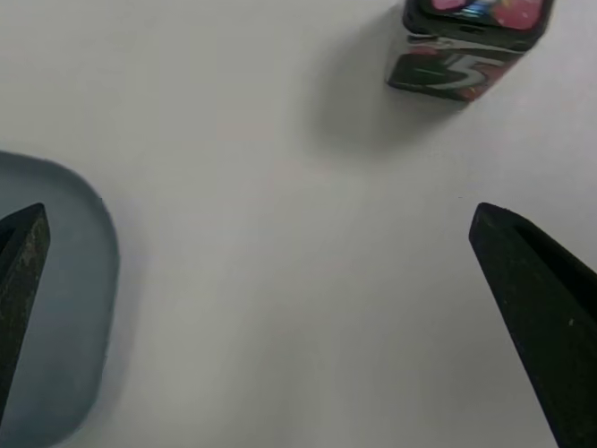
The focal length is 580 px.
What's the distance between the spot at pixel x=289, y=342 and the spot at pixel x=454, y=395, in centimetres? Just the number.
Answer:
7.2
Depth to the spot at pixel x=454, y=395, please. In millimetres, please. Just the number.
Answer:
253
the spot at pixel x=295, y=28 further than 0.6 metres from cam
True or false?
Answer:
False
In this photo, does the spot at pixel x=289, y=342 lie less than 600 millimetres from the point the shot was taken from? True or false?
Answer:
True
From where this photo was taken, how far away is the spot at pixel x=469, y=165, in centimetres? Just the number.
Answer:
25.6
